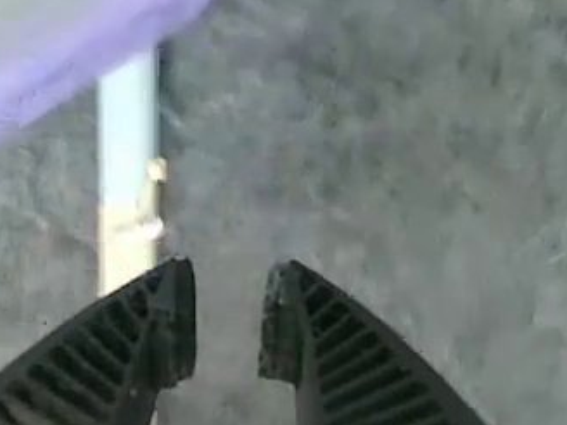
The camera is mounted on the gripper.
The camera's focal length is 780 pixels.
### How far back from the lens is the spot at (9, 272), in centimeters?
roughly 18.2 centimeters

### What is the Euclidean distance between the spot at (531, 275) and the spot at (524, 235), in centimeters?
roughly 1.0 centimeters

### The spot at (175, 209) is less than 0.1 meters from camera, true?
no

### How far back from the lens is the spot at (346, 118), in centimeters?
roughly 18.4 centimeters

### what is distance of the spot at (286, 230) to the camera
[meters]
roughly 0.187 meters

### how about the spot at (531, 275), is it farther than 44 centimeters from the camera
no

